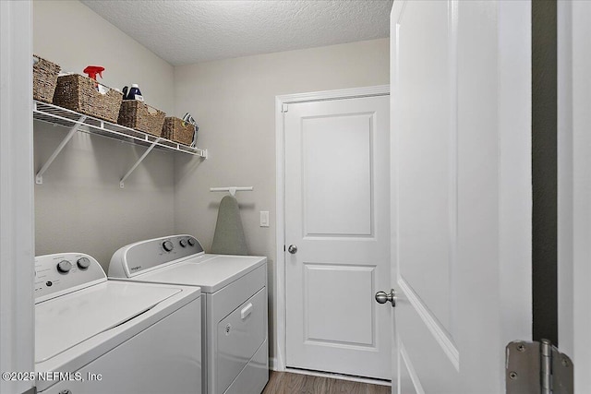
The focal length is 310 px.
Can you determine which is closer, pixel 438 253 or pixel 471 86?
pixel 471 86

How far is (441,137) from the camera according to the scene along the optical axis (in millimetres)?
615

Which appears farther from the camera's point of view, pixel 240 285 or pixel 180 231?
pixel 180 231

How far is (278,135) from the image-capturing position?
234cm

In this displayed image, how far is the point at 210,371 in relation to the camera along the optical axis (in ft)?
4.69

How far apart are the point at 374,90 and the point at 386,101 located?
0.37 feet

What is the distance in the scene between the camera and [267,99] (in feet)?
7.79

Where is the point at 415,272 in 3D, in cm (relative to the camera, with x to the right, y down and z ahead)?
(32, 20, 81)

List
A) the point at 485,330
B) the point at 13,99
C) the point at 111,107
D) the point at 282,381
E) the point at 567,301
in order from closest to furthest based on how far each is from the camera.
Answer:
the point at 567,301 < the point at 485,330 < the point at 13,99 < the point at 111,107 < the point at 282,381

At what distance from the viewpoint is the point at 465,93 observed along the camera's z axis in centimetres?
49

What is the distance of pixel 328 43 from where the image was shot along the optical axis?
225cm

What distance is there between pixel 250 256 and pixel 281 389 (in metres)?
0.92

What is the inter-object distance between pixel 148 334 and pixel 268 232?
1344 mm

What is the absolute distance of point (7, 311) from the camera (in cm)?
54

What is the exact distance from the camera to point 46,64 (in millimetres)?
1228

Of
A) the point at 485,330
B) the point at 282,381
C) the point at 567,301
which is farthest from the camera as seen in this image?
the point at 282,381

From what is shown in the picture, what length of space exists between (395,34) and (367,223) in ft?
4.53

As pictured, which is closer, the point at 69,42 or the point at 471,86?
the point at 471,86

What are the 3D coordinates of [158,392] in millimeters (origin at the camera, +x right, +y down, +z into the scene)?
(-496, 708, 1110)

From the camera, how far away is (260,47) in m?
2.28

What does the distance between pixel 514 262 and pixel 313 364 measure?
2246mm

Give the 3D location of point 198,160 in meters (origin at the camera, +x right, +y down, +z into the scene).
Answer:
(-0.80, -0.30, 2.52)

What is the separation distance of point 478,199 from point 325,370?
2.23m
